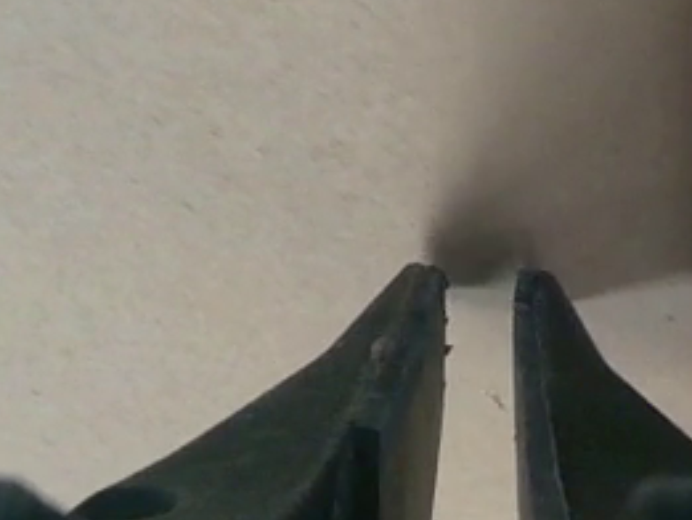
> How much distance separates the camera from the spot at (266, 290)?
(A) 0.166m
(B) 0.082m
(A) 0.166m
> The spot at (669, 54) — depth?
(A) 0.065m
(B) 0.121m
(B) 0.121m
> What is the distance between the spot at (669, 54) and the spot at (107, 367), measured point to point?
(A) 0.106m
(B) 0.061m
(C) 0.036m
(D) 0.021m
(A) 0.106m
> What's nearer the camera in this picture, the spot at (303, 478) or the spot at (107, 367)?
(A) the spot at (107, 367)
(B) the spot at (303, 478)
(B) the spot at (303, 478)
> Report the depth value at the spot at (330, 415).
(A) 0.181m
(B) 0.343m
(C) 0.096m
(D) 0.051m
(C) 0.096m
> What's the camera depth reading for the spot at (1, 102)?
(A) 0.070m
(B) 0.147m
(B) 0.147m
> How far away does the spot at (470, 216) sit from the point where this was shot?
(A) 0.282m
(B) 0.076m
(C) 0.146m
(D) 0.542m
(C) 0.146m
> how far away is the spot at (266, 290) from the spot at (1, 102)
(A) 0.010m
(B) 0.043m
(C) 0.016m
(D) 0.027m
(B) 0.043m
